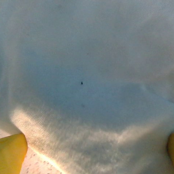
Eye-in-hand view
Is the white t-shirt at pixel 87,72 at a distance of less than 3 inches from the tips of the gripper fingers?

yes

